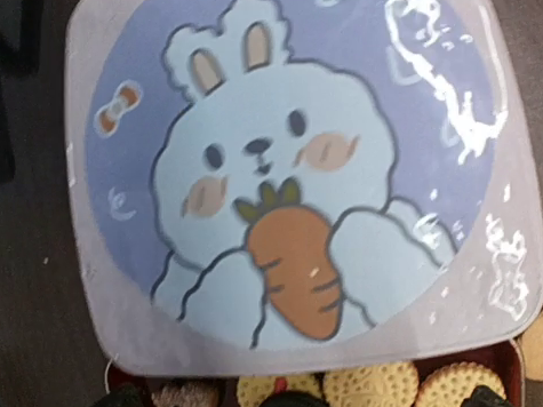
Depth ordering question: pixel (x=313, y=214) in front of pixel (x=488, y=361) relative to the camera? Write 1 for yes and 0 for no.

1

Depth ordering question: pixel (x=122, y=313) in front of pixel (x=360, y=306) relative to the camera? Write 1 for yes and 0 for no.

0

Along the viewing direction, how far away is pixel (x=182, y=45), in millimetres? Reply in plain English.

The camera is 139mm from pixel (x=182, y=45).

Estimate the distance between the camera and pixel (x=280, y=327). Give it in millimetres. Reply in plain English.

That's 129mm.

Please report the distance between the lens and pixel (x=272, y=118). Give it in millimetres. Reply in plain English.

Its depth is about 129mm.

how far apart pixel (x=360, y=306) and pixel (x=122, y=313)
Give it in millimetres. Reply in plain English.

Roughly 95mm.

